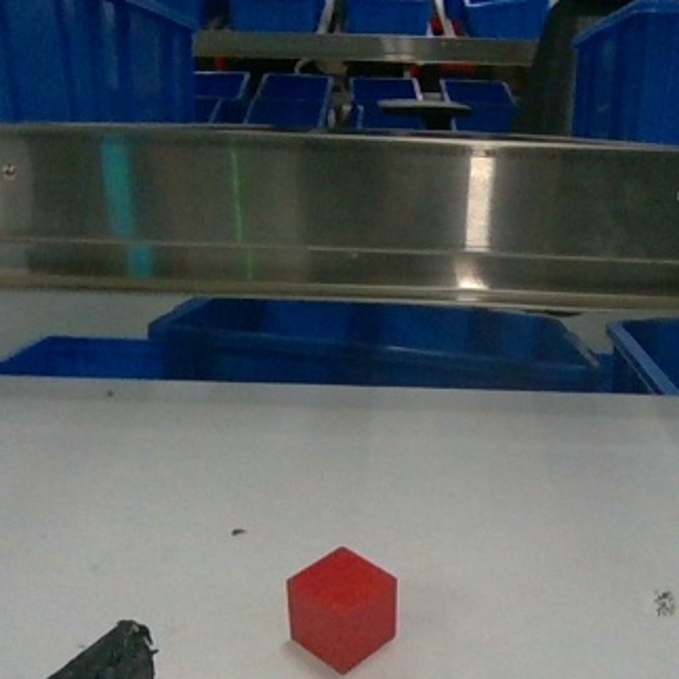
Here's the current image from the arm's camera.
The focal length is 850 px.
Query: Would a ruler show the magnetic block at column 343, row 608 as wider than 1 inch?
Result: Yes
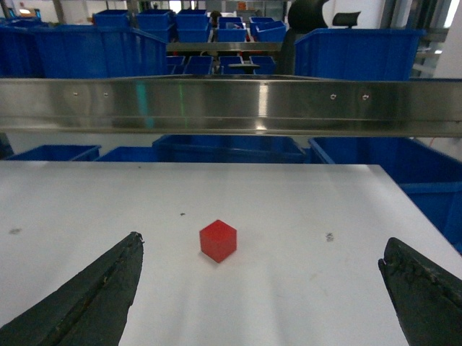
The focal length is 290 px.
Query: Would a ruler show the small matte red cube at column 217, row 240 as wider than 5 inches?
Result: No
